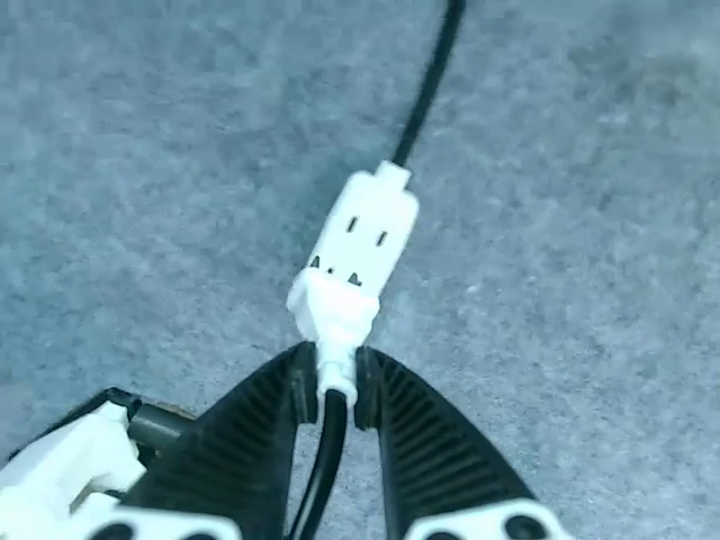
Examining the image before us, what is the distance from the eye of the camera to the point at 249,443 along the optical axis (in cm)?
9.4

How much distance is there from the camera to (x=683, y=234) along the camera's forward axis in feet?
0.65

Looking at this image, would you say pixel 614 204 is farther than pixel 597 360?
No

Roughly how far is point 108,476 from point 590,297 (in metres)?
0.21

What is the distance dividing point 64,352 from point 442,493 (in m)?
0.21

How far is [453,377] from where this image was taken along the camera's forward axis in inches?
8.77

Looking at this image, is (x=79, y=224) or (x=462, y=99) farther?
(x=79, y=224)

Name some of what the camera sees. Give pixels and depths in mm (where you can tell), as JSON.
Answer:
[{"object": "white two-prong plug", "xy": [334, 314]}, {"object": "outlet socket", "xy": [370, 231], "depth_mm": 175}]

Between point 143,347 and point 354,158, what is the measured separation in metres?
0.13

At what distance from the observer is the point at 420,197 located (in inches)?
7.76

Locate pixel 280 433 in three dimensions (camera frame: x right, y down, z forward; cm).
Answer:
(-1.8, 3.2, 10.0)

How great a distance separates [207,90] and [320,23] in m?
0.05

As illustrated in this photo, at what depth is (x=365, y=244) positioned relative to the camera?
175mm

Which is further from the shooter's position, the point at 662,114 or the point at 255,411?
the point at 662,114

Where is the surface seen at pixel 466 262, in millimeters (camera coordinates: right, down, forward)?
(37, -3, 205)

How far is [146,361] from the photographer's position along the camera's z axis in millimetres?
227

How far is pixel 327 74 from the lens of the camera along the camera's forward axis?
7.26 inches

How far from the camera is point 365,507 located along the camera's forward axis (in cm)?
24.9
